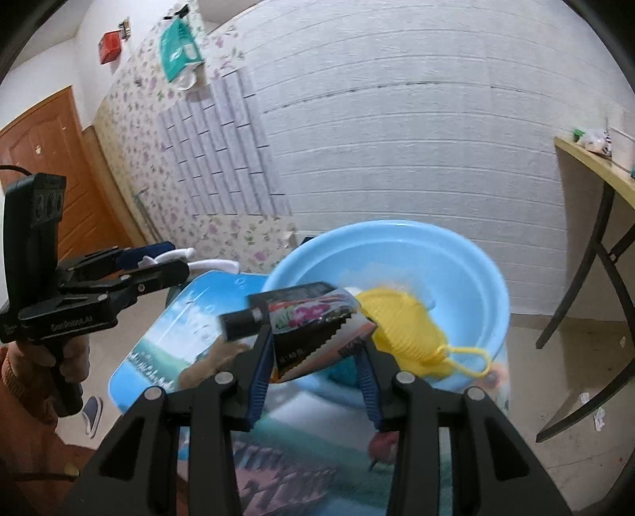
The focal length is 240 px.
As seen in the photo, which lies farther from the camera: the low table at column 158, row 357 or the light-blue plastic basin at column 468, row 270?
A. the light-blue plastic basin
B. the low table
B
Tell me the distance from the viewpoint to the colourful snack packet at column 313, row 334.
A. 10.0 centimeters
B. 5.9 centimeters
A
What's the depth to the spot at pixel column 364, row 170?
A. 128.3 centimeters
B. 67.0 centimeters
B
Say whether the spot at pixel column 403, row 341 is located less than 9.8 centimeters from the camera that shot this.
A. Yes
B. No
B
